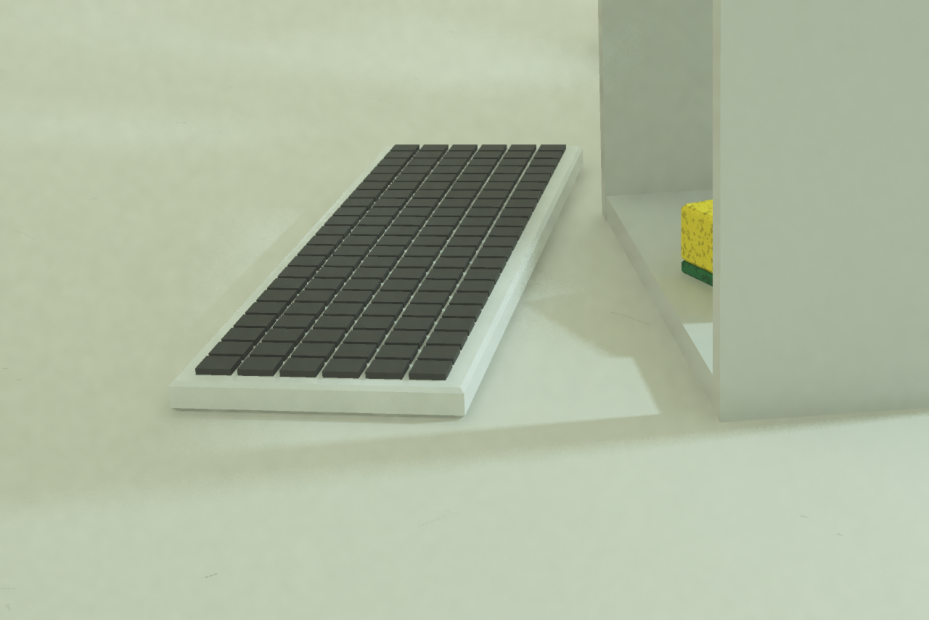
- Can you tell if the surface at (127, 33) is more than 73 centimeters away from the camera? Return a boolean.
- true
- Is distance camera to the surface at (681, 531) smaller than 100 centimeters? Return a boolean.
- true
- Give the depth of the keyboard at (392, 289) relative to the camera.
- around 89.6 centimeters
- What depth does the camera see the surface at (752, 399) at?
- around 75.9 centimeters
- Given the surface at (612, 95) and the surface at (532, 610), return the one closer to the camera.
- the surface at (532, 610)
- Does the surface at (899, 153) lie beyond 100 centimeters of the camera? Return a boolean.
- false
